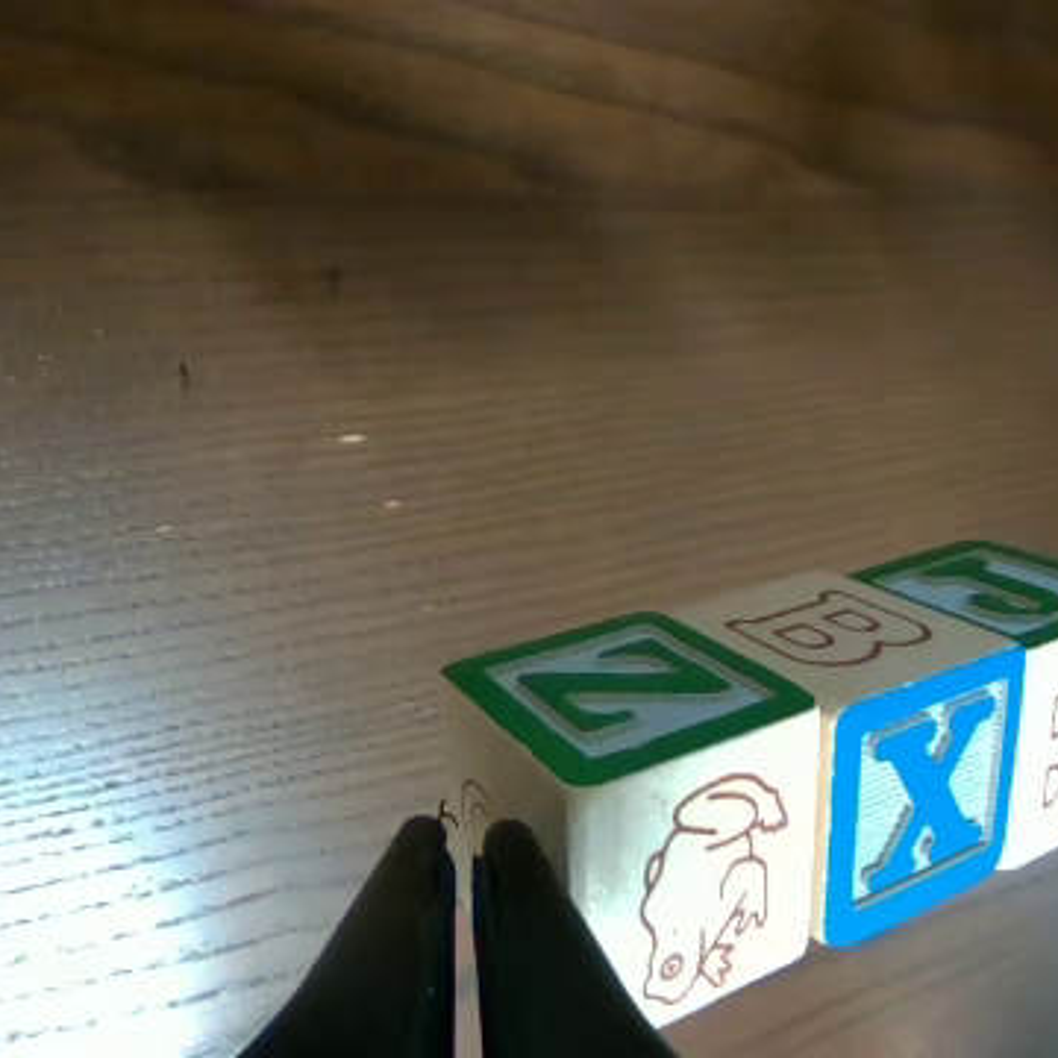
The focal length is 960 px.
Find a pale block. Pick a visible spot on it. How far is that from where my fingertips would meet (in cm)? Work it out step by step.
Where the fingertips would meet: pixel (458, 869), depth ≈ 9.5 cm
Pale block: pixel (909, 674), depth ≈ 10.0 cm
Ahead = object depth - fingertip depth = 10.0 - 9.5 = 0.5 cm
Right of the fingertips ≈ 4.7 cm
Down from the fingertips ≈ -1.9 cm
Straight-line distance = √(ahead² + right² + down²) = √(0.5² + 4.7² + (-1.9)²) = 5.1 cm
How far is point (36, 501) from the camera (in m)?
0.184
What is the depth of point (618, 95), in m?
0.226
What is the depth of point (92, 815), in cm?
19.8
